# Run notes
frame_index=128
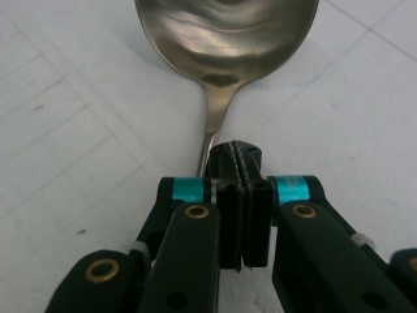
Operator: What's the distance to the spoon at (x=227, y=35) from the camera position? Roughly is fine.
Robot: About 4 in.
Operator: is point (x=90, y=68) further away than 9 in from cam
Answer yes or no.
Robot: no
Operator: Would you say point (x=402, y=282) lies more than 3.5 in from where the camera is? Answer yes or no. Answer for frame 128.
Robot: no
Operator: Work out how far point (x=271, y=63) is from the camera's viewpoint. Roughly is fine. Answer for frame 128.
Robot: Depth: 4 in.
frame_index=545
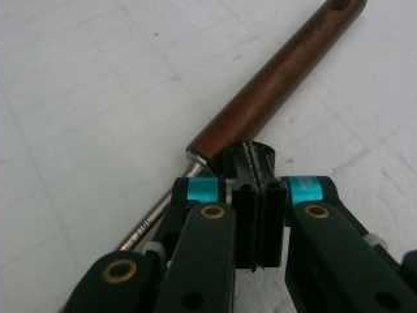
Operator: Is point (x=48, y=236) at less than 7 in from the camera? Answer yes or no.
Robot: yes
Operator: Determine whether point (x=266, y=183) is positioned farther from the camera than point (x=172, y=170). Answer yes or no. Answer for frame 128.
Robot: no
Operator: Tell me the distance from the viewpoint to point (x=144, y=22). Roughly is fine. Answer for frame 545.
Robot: Depth: 6 in.
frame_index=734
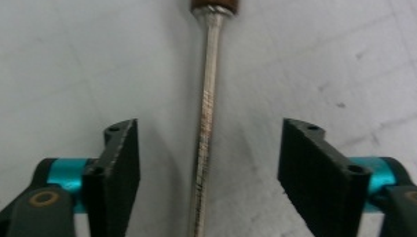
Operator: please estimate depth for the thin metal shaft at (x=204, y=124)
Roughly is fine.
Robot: 4 in or so.
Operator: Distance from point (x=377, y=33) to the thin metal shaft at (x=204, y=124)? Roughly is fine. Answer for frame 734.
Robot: Best guess: 3 in.
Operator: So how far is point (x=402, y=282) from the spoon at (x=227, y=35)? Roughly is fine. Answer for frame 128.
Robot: They're about 4 in apart.
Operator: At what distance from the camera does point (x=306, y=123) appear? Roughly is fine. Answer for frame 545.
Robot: I'd estimate 5 in.
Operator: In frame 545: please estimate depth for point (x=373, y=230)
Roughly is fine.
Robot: 4 in.
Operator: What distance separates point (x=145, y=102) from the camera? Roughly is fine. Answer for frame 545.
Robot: 5 in from the camera.
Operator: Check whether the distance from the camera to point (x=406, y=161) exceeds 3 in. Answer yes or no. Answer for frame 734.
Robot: yes
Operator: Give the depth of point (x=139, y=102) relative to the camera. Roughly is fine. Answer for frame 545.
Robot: Depth: 5 in.
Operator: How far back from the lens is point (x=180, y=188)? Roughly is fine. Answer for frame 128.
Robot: Close to 3 in.
